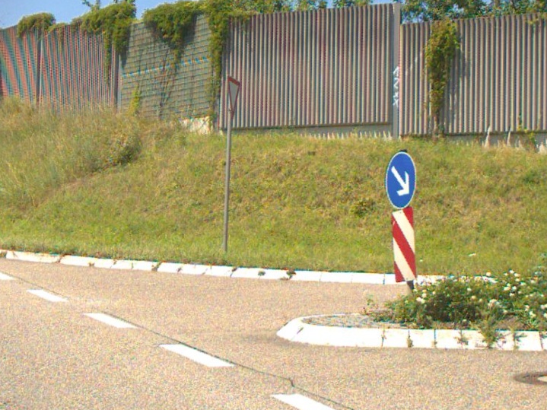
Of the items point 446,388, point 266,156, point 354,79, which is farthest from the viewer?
point 354,79

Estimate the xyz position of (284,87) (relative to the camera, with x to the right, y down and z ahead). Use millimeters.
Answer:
(294, -2923, 32201)

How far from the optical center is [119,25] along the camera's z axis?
36.8 m

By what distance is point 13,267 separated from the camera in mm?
20444

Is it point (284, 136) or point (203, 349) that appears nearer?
point (203, 349)

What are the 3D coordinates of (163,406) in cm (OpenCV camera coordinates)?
(-80, 139, 884)

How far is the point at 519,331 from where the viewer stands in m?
12.2

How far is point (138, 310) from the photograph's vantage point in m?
14.7

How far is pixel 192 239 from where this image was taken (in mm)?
25433

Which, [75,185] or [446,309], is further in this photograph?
[75,185]

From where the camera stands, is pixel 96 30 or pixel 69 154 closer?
pixel 69 154

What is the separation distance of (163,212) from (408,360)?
17.2 meters

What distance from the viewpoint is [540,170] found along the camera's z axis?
27.4 meters

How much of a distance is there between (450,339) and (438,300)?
26.1 inches

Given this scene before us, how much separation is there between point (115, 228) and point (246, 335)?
15.4 meters

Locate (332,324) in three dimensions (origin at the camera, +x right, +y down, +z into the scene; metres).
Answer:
(0.59, 1.15, 12.51)

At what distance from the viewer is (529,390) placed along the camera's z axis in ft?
31.2

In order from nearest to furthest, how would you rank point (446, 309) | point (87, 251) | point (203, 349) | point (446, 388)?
point (446, 388), point (203, 349), point (446, 309), point (87, 251)

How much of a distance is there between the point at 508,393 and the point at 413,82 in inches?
860

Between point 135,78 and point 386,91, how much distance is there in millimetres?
8818

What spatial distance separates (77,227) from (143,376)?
736 inches

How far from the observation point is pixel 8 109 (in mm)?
38300

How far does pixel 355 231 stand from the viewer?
993 inches
